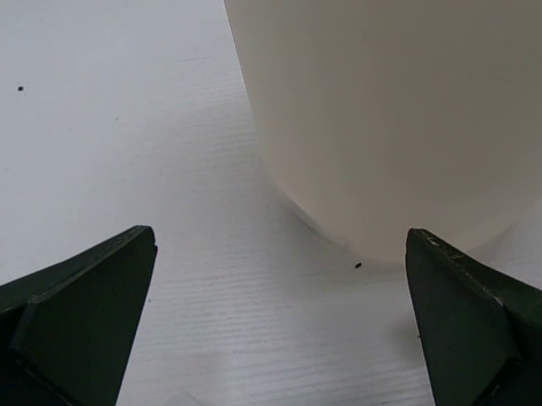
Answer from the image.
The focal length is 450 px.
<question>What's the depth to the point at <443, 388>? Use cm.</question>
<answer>11.1 cm</answer>
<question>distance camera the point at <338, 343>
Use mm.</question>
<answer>214 mm</answer>
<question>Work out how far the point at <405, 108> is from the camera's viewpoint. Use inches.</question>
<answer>4.9 in</answer>
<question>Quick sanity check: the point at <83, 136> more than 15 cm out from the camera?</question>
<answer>Yes</answer>
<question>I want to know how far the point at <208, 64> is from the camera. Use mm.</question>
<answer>305 mm</answer>
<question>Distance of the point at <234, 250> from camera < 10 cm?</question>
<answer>No</answer>
